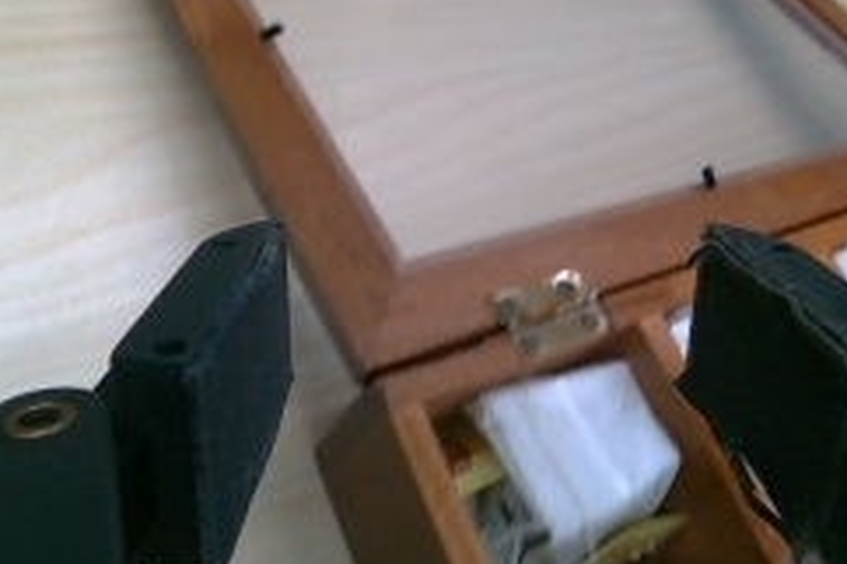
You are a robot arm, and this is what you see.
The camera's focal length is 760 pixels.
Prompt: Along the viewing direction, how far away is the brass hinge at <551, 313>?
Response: 0.158 metres

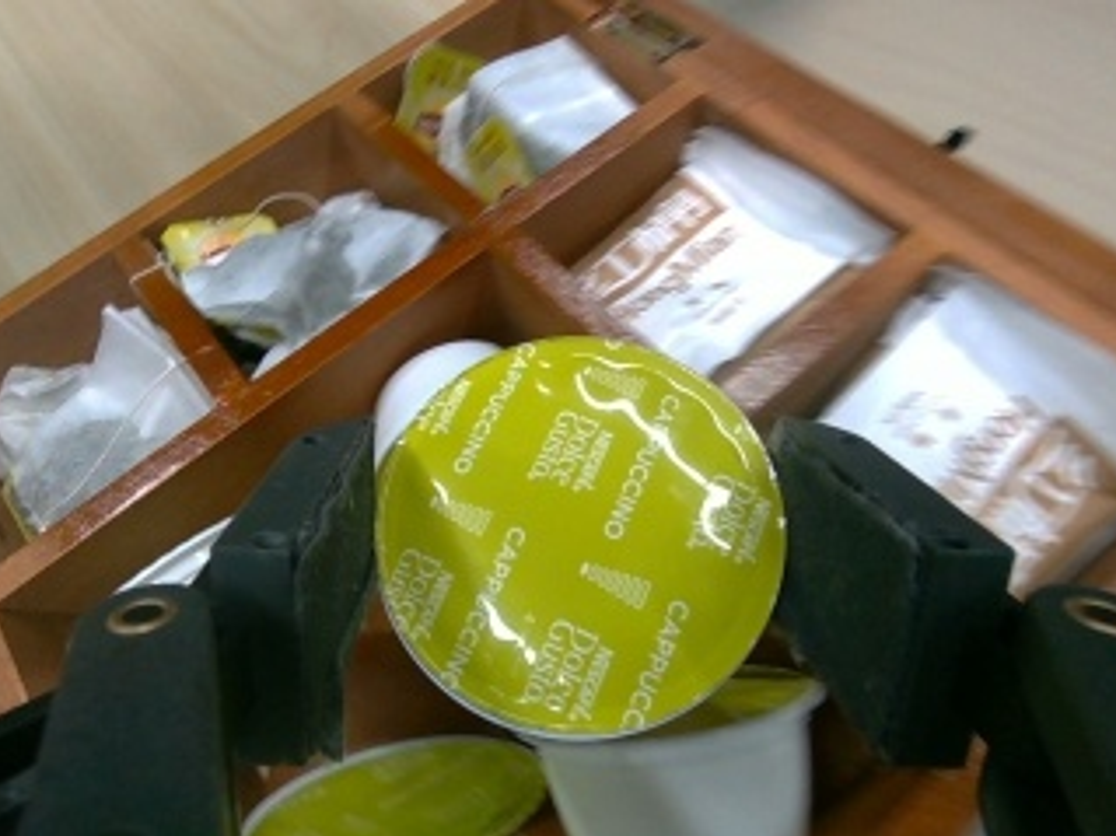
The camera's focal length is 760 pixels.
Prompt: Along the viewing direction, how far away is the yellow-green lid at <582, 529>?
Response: 0.088 metres

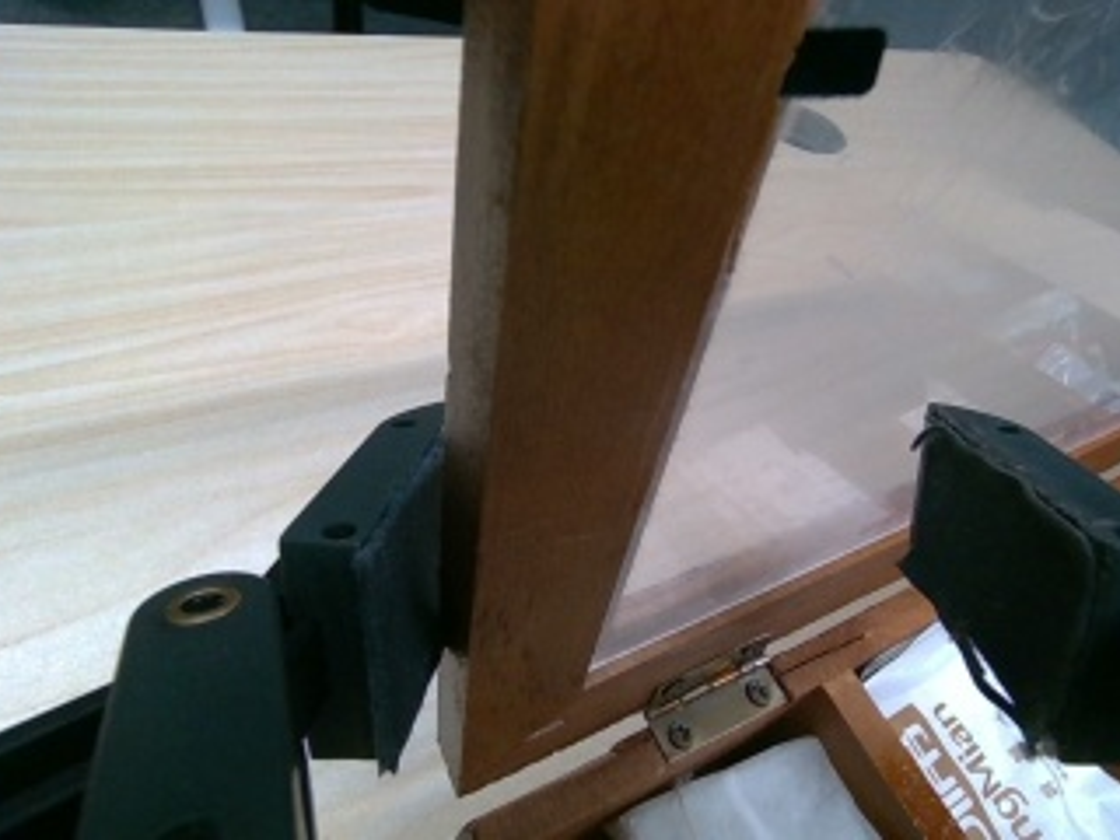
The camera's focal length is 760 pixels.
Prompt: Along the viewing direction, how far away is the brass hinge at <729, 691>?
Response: 0.127 metres

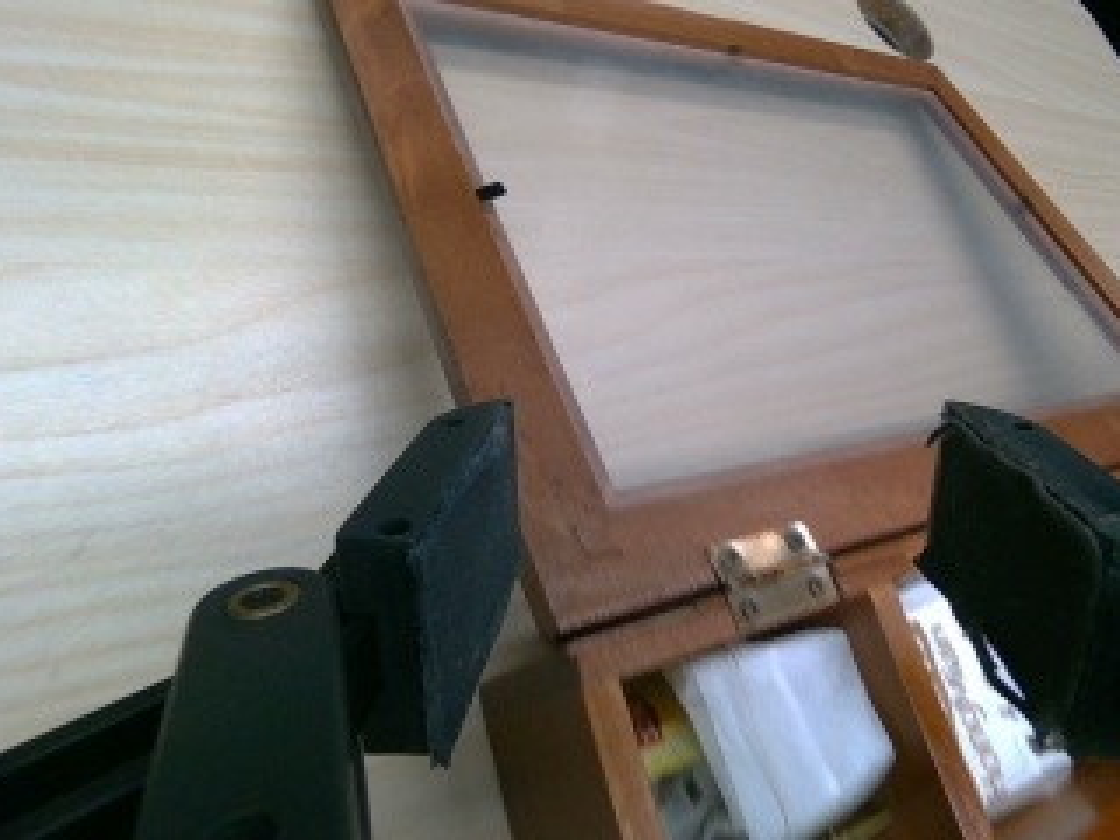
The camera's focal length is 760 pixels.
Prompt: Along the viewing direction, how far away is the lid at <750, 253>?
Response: 0.248 metres

